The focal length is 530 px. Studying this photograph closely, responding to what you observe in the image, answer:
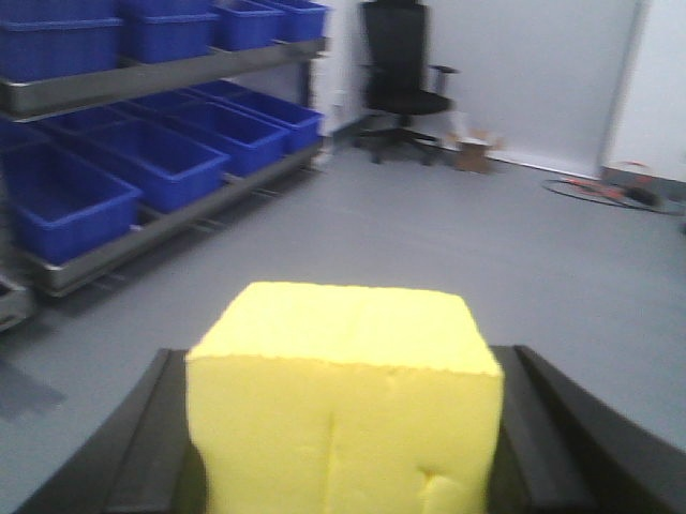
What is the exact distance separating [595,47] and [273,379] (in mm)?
3433

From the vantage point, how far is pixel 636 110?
2.88 meters

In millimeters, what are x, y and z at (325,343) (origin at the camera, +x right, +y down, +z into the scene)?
(-3, 17, 86)

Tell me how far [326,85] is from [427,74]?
856 millimetres

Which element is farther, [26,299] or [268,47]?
[268,47]

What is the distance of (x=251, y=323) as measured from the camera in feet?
0.30

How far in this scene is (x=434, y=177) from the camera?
321.0 cm

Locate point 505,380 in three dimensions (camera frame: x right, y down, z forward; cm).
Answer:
(3.0, 2.6, 10.0)

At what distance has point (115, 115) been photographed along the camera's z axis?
222.5 cm

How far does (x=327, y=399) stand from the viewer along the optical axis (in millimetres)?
83

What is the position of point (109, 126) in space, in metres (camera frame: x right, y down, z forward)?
(-0.909, -0.445, 2.097)

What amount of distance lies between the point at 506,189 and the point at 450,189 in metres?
0.32

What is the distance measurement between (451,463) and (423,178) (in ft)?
10.37

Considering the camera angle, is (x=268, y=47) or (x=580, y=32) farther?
(x=580, y=32)

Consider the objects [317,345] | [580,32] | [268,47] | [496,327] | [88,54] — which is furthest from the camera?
[580,32]

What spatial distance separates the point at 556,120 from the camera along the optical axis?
3190 millimetres

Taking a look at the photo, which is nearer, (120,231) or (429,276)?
(120,231)

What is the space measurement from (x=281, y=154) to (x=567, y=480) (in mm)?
2475

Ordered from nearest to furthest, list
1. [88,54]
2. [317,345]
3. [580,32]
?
[317,345], [88,54], [580,32]

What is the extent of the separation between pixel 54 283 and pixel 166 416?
1.71 meters

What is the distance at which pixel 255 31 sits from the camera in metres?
2.16

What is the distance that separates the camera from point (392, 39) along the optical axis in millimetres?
3294

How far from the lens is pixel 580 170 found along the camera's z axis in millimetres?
3191
